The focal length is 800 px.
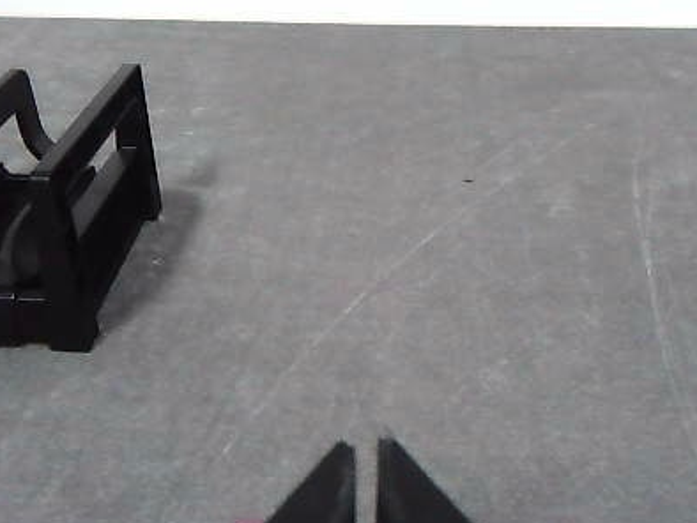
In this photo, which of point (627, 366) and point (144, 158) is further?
point (144, 158)

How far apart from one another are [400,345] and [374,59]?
34.8 cm

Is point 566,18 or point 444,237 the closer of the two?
point 444,237

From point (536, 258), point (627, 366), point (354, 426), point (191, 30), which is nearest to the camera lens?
point (354, 426)

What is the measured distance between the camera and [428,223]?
411 millimetres

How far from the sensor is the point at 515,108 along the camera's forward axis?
1.768 feet

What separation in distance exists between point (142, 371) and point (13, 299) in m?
0.058

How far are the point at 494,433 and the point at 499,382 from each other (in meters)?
0.028

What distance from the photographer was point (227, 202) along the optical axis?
16.81 inches

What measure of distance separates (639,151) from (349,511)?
0.435 meters

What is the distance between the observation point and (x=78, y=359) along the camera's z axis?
31.8 centimetres

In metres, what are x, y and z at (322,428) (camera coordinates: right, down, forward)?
(-0.009, 0.061, 0.287)

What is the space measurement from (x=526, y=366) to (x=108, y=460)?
16.1 centimetres

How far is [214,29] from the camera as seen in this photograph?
0.676 meters

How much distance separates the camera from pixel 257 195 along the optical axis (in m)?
0.433

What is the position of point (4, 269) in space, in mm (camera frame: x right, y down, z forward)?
(-137, 3, 322)

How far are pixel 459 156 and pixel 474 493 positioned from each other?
0.257 meters

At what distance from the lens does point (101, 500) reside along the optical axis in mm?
259

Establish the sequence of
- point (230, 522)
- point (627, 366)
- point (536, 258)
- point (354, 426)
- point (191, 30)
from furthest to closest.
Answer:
point (191, 30), point (536, 258), point (627, 366), point (354, 426), point (230, 522)

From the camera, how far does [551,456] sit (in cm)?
27.6

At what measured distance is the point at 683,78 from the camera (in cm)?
59.0

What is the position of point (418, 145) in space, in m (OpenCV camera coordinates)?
(0.043, -0.071, 0.488)

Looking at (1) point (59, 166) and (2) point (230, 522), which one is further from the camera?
(1) point (59, 166)
